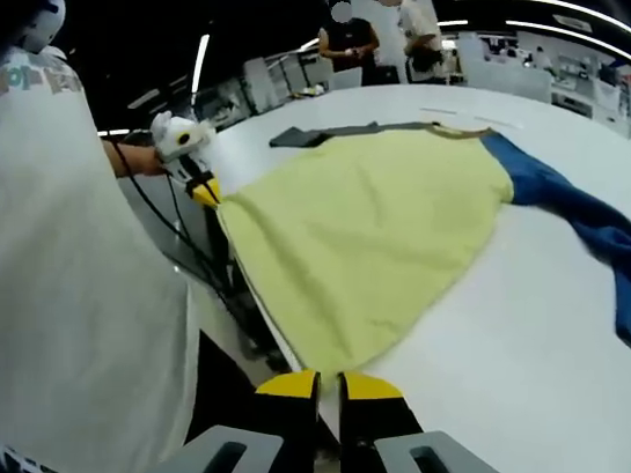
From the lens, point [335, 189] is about 11.3 inches away.
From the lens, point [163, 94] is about 163.0 inches away.
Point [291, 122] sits 33.5 inches from the camera.
